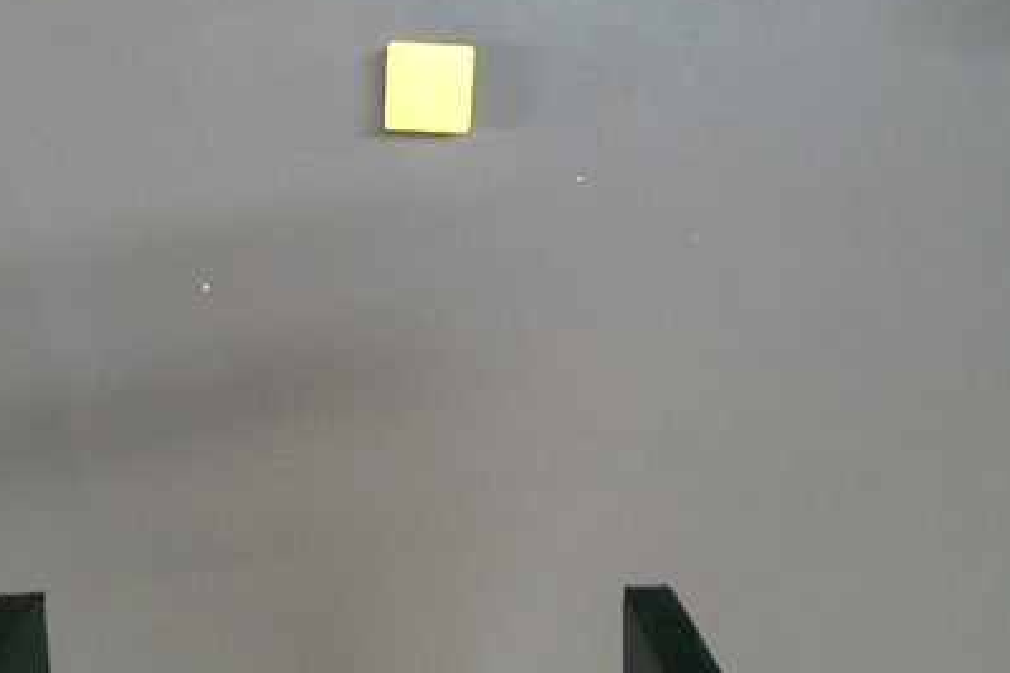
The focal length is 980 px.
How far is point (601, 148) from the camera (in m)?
0.61
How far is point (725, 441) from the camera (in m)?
0.64
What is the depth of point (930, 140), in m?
0.60
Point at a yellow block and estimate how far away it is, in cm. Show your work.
Location: (426, 77)
Opposite edges: (385, 85), (471, 89)
Apparent span = √((471 − 385)² + (89 − 85)²) = 86 px
Actual span ≈ 5.0 cm
Distance from the camera = focal length × actual span ÷ apparent span = 980 × 5.0 ÷ 86 = 57.0 cm
